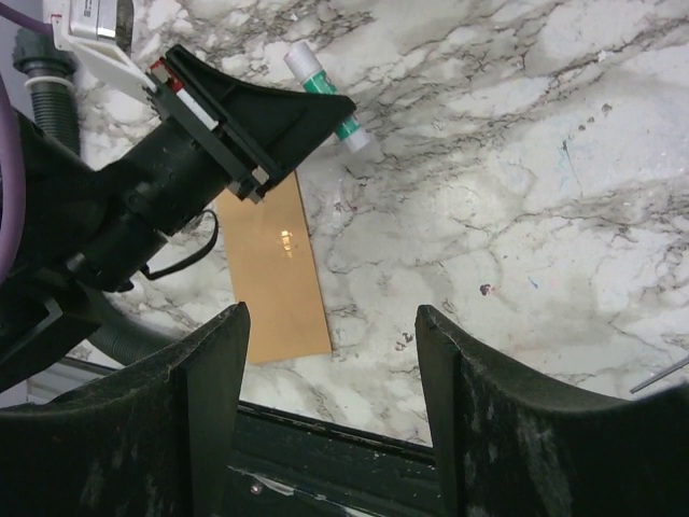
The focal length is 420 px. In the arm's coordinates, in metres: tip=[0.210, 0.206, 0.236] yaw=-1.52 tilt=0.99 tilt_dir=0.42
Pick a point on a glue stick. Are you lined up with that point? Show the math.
Glue stick: pixel (303, 61)
Spot straight below the gripper: (475, 289)
Offset right in the picture: about -0.088 m
Offset up in the picture: about 0.162 m
Picture right, in the arm's axes = (cos(yaw), sin(yaw)) = (cos(-1.52), sin(-1.52)) = (0.051, -0.999)
Picture up, in the arm's axes = (-sin(yaw), cos(yaw)) = (0.999, 0.051)
Move = offset right * picture right + offset up * picture up = -0.088 * (0.051, -0.999) + 0.162 * (0.999, 0.051) = (0.157, 0.096) m
New position = tip + move = (0.210, 0.206) + (0.157, 0.096) = (0.367, 0.302) m
Length of the move = sqrt(0.157^2 + 0.096^2) = 0.184 m
Lined up (within 0.02 m)? 0.184 >= 0.02, so no
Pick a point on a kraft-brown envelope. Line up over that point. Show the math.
Kraft-brown envelope: pixel (269, 252)
Spot straight below the gripper: (475, 289)
Offset right in the picture: about -0.205 m
Offset up in the picture: about 0.036 m
Picture right, in the arm's axes = (cos(yaw), sin(yaw)) = (cos(-1.52), sin(-1.52)) = (0.051, -0.999)
Picture up, in the arm's axes = (-sin(yaw), cos(yaw)) = (0.999, 0.051)
Move = offset right * picture right + offset up * picture up = -0.205 * (0.051, -0.999) + 0.036 * (0.999, 0.051) = (0.026, 0.207) m
New position = tip + move = (0.210, 0.206) + (0.026, 0.207) = (0.236, 0.413) m
Length of the move = sqrt(0.026^2 + 0.207^2) = 0.209 m
Lined up before the move (within 0.02 m)? 0.209 >= 0.02, so no
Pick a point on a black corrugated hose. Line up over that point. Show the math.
Black corrugated hose: pixel (127, 341)
Spot straight below the gripper: (475, 289)
Offset right in the picture: about -0.392 m
Offset up in the picture: about -0.063 m
Picture right, in the arm's axes = (cos(yaw), sin(yaw)) = (cos(-1.52), sin(-1.52)) = (0.051, -0.999)
Picture up, in the arm's axes = (-sin(yaw), cos(yaw)) = (0.999, 0.051)
Move = offset right * picture right + offset up * picture up = -0.392 * (0.051, -0.999) + (-0.063) * (0.999, 0.051) = (-0.083, 0.388) m
New position = tip + move = (0.210, 0.206) + (-0.083, 0.388) = (0.127, 0.594) m
Length of the move = sqrt((-0.083)^2 + 0.388^2) = 0.397 m
Lined up before the move (within 0.02 m)? 0.397 >= 0.02, so no
